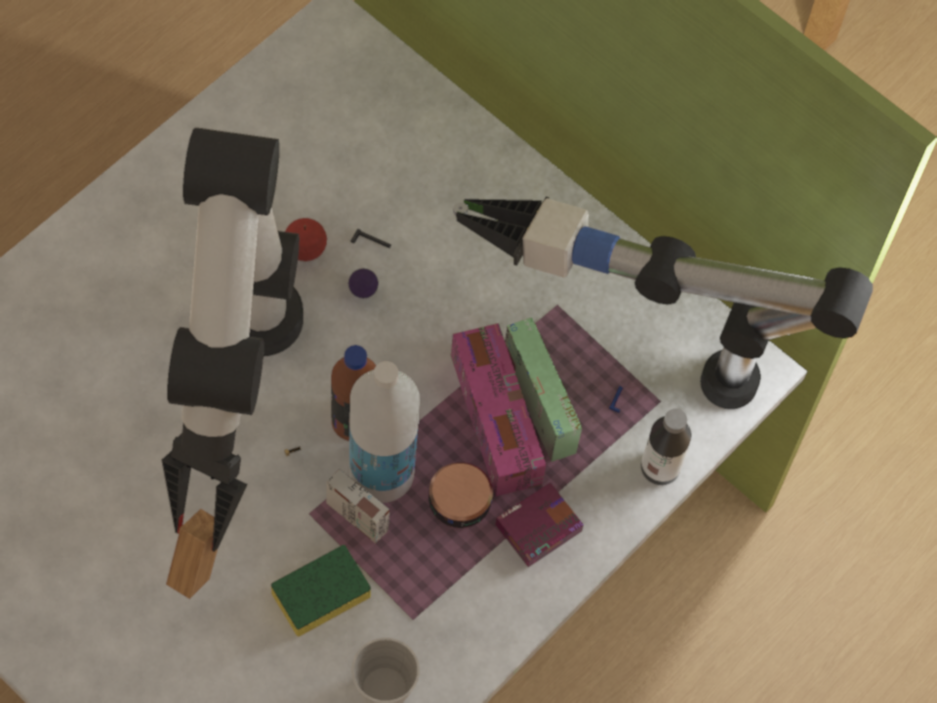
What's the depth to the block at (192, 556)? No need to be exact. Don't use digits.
nine feet
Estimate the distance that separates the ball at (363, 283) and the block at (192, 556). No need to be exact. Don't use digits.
two feet
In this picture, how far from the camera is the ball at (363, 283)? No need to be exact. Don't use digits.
ten feet
